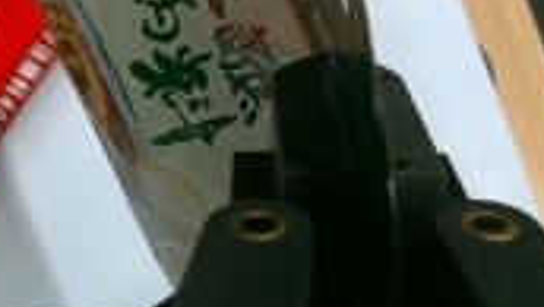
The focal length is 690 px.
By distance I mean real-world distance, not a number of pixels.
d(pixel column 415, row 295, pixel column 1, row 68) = 25 centimeters
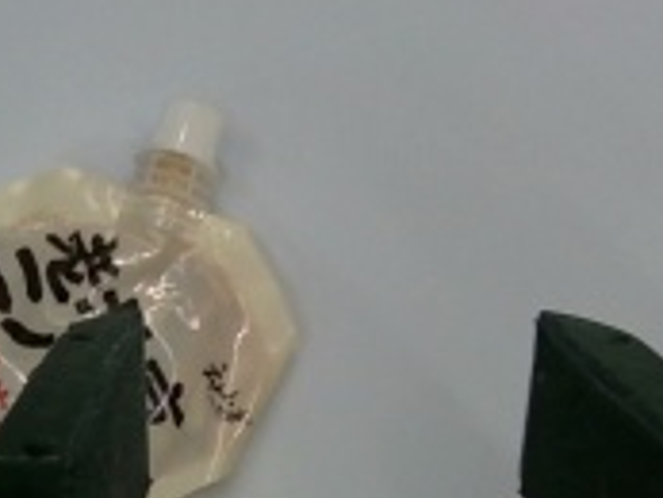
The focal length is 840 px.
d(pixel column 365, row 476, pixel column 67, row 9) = 17 centimeters
